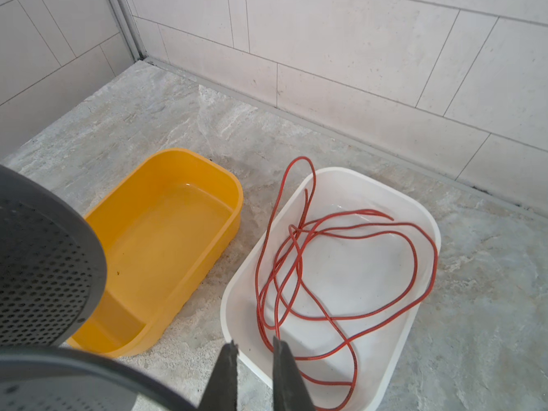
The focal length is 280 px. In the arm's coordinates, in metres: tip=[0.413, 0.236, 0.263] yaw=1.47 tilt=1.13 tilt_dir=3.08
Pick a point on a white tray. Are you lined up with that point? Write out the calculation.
White tray: at (426, 225)
Going straight down, the gripper lands at: (269, 407)
Error right in the picture ≈ 0.186 m
Error up in the picture ≈ 0.151 m
Picture right, in the arm's axes = (cos(yaw), sin(yaw)) = (cos(1.47), sin(1.47)) = (0.101, 0.995)
Picture up, in the arm's axes = (-sin(yaw), cos(yaw)) = (-0.995, 0.101)
Move = error right * picture right + error up * picture up = 0.186 * (0.101, 0.995) + 0.151 * (-0.995, 0.101) = (-0.131, 0.200) m
New position = tip + move = (0.413, 0.236) + (-0.131, 0.200) = (0.282, 0.436) m
Distance to move = sqrt((-0.131)^2 + 0.200^2) = 0.239 m
Lined up (within 0.02 m)? 0.239 >= 0.02, so no
